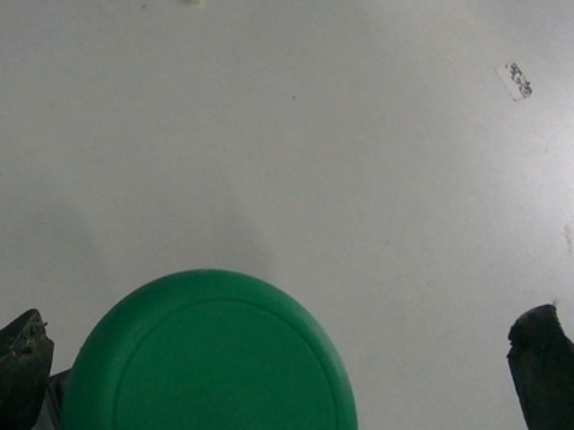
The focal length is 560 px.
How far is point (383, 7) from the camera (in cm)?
25.7
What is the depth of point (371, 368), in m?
0.171
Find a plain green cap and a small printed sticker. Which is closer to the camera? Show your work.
Plain green cap: pixel (209, 413), depth ≈ 7.8 cm
Small printed sticker: pixel (513, 75), depth ≈ 27.5 cm
Depths: 7.8 < 27.5
Closer: plain green cap
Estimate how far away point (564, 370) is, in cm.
8.6
